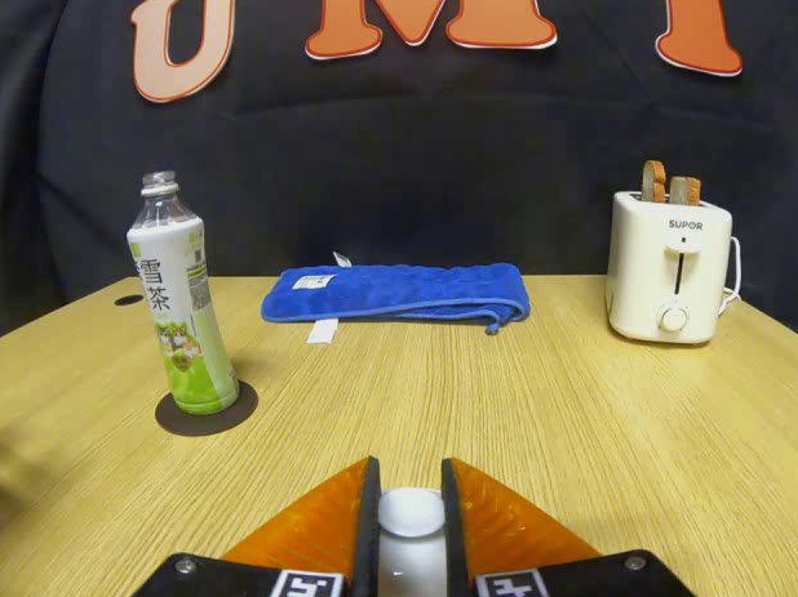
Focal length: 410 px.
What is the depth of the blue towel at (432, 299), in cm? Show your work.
Physical size ≈ 34.7 cm
Edge pixels: (263, 301), (527, 298)
Size in pixels = √((527 - 263)² + (301 - 298)²) = 264 px
Distance = focal length × physical size / size in pixels = 410 × 34.7 / 264 = 53.9 cm
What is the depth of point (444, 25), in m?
0.487
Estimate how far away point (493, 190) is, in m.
0.594
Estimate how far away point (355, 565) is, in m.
0.079
